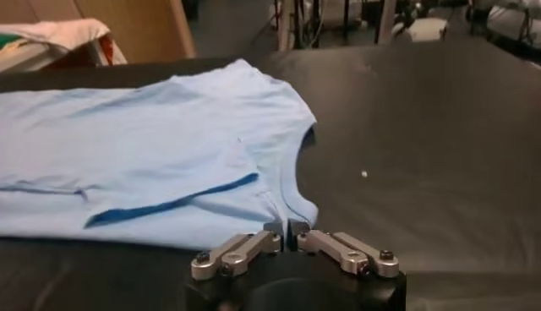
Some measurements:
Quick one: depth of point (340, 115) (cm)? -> 38.0 cm
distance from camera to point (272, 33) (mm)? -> 3253 mm
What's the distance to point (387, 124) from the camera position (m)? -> 0.352 m
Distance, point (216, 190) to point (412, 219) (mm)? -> 183 mm
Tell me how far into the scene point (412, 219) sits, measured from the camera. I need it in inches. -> 9.6 in
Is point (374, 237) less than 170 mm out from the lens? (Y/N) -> N
